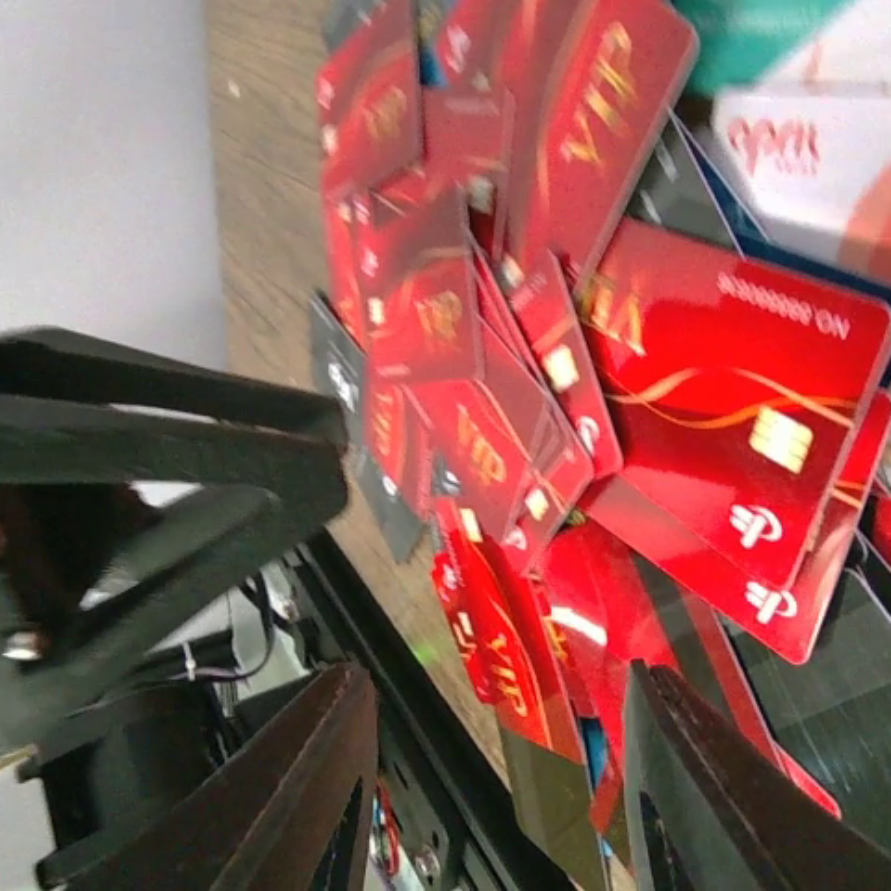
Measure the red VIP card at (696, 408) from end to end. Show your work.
Physical size ≈ 5.4 cm
Edges: (657, 503), (758, 263)
Apparent size = √((758 - 657)² + (503 - 263)²) = 260 px
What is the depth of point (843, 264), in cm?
12.4
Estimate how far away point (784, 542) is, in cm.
13.2
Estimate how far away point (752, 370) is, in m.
0.133
